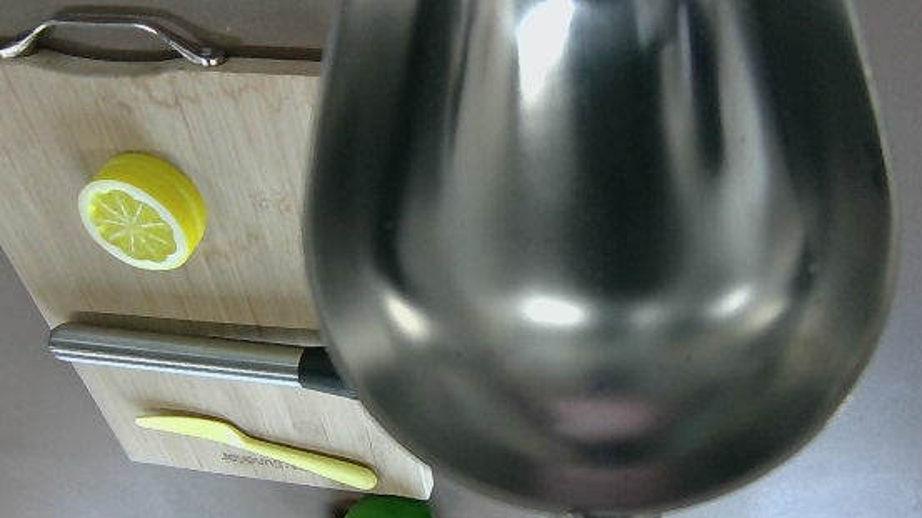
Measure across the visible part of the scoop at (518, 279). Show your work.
True span ≈ 12.2 cm
Endpoints: (312, 279), (889, 279)
Span in the image = 889 - 312 = 577 px
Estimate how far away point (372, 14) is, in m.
0.153
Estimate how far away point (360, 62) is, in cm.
15.3
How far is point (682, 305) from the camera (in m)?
0.141
